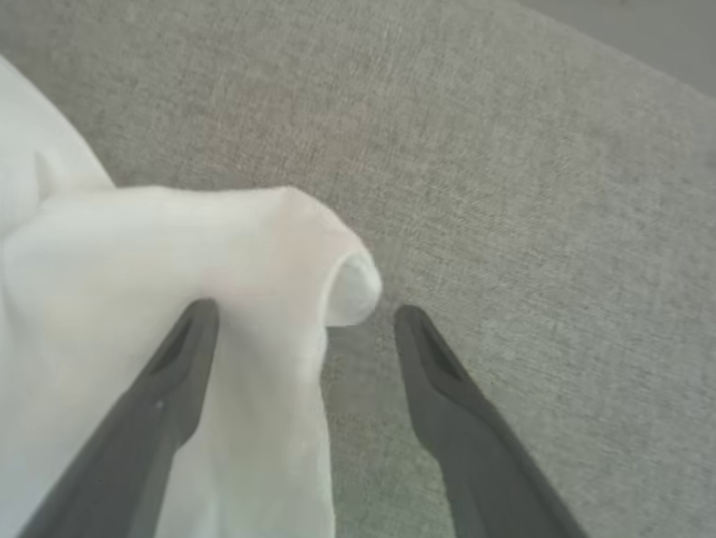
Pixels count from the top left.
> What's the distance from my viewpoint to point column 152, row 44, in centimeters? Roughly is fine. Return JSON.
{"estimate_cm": 11}
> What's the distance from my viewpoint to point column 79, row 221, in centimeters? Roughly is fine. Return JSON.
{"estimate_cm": 9}
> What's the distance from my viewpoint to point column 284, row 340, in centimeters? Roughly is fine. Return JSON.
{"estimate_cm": 10}
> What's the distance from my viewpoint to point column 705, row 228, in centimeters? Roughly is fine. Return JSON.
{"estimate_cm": 14}
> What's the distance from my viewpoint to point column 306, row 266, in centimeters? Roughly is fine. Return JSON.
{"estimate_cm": 10}
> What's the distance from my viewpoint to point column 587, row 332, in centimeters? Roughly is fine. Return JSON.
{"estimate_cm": 12}
